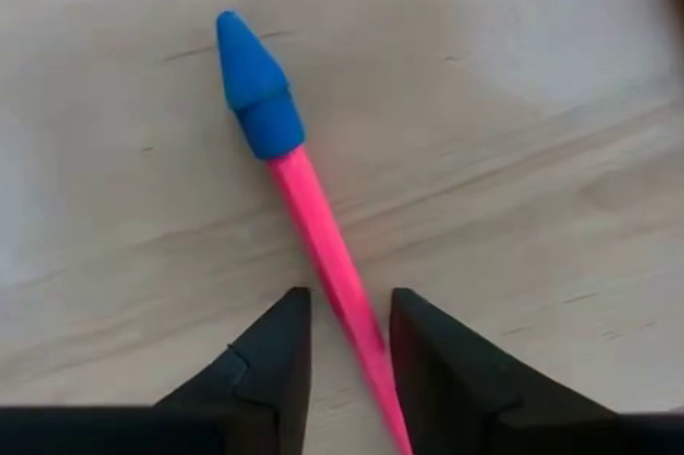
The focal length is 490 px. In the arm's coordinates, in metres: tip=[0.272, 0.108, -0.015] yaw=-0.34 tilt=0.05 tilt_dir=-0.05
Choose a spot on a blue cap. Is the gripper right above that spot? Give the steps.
Blue cap: at (262, 96)
Going straight down, the gripper lands at: (356, 314)
Error right in the picture ≈ -0.019 m
Error up in the picture ≈ 0.050 m
Picture right, in the arm's axes = (cos(yaw), sin(yaw)) = (cos(-0.34), sin(-0.34)) = (0.943, -0.333)
Picture up, in the arm's axes = (-sin(yaw), cos(yaw)) = (0.333, 0.943)
Move = error right × picture right + error up × picture up = -0.019 × (0.943, -0.333) + 0.050 × (0.333, 0.943) = (-0.001, 0.053) m
Target = tip + move = (0.272, 0.108) + (-0.001, 0.053) = (0.271, 0.161) m
Distance to move = √((-0.001)² + 0.053²) = 0.053 m
Lined up (within 0.02 m)? 0.053 ≥ 0.02, so no
